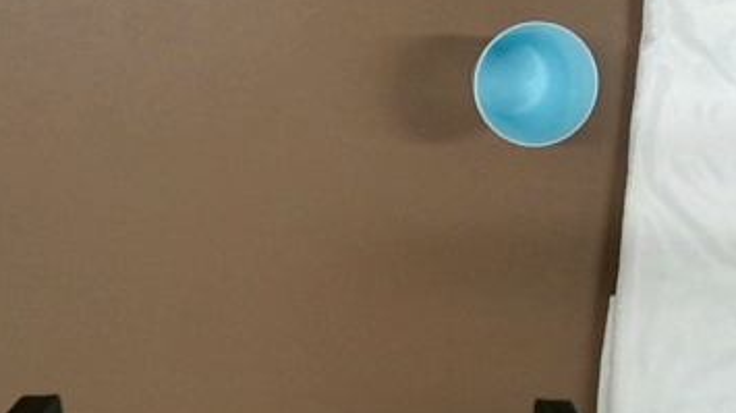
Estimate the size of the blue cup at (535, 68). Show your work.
Actual size ~ 8.1 cm
Endpoints: (535, 21), (535, 146)
Size in the image = 146 - 21 = 125 px
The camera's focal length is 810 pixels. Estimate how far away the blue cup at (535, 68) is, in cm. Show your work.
Distance = focal length * actual size / size in the image = 810 * 8.1 / 125 = 52.5 cm
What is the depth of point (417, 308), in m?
0.60
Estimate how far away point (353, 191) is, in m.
0.59
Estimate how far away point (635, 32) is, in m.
0.57
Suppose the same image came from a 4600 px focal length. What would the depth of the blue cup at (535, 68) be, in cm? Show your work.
Distance = focal length * actual size / size in the image = 4600 * 8.1 / 125 = 298.1 cm
